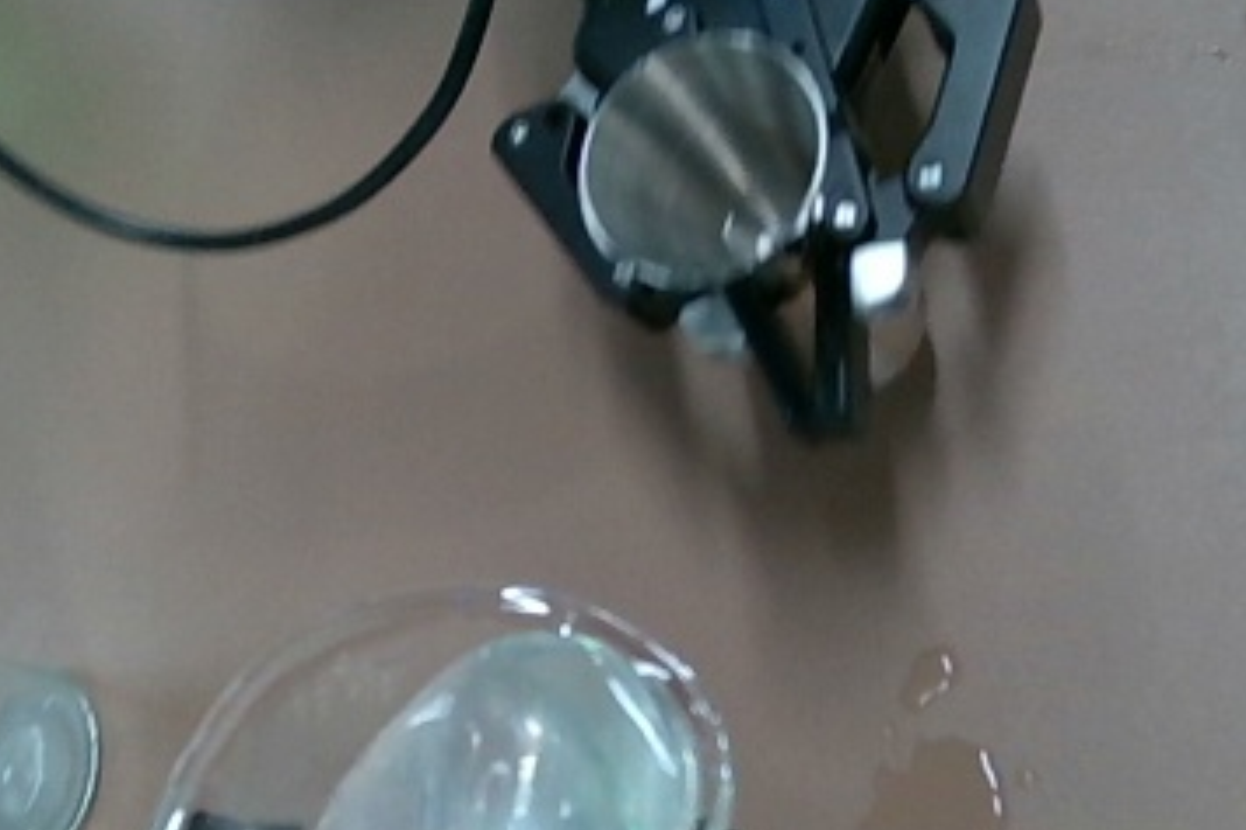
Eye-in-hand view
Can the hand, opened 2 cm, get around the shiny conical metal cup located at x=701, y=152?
No.

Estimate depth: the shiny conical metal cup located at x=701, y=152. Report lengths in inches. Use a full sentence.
The camera sees the shiny conical metal cup located at x=701, y=152 at a depth of 10.4 in.

